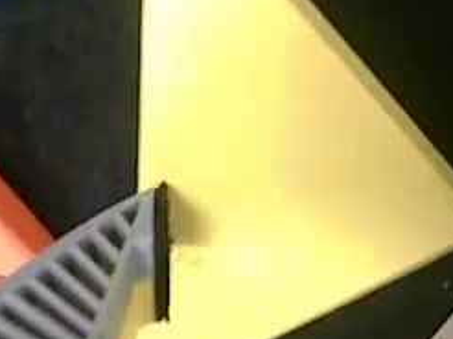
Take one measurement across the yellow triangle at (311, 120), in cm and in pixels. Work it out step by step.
True size ≈ 3.8 cm
Endpoints: (138, 117), (412, 123)
Size in pixels = √((412 - 138)² + (123 - 117)²) = 274 px
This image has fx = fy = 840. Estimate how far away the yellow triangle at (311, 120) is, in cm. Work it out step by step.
Distance = focal length × true size / size in pixels = 840 × 3.8 / 274 = 11.6 cm
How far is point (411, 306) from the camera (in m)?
0.137
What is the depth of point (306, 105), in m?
0.111
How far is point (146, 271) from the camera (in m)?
0.112
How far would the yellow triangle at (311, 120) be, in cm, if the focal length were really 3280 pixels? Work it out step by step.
Distance = focal length × true size / size in pixels = 3280 × 3.8 / 274 = 45.5 cm
